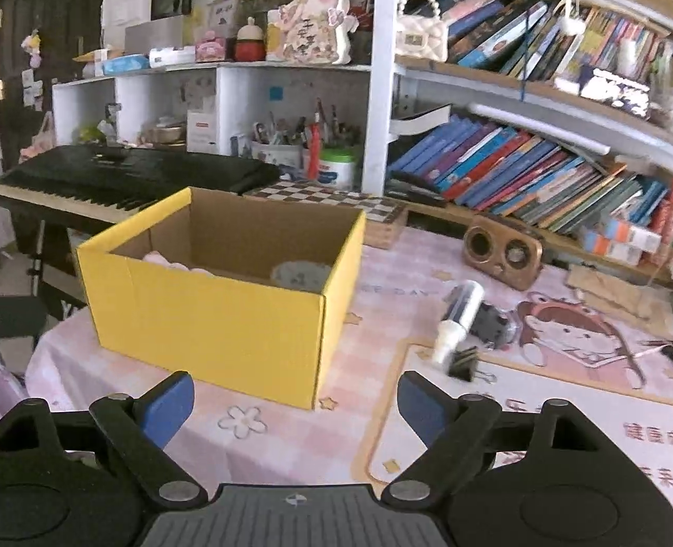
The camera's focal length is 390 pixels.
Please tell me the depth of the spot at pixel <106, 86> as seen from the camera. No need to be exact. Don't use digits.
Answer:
one hundred twenty-three centimetres
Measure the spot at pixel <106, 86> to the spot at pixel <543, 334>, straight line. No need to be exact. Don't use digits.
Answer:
one hundred sixty-one centimetres
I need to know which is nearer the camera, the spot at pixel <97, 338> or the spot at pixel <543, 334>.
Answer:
the spot at pixel <97, 338>
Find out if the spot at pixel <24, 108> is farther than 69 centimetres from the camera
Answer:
yes
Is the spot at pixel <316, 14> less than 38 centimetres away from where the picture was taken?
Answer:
no
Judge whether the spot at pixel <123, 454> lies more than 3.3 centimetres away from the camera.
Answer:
yes
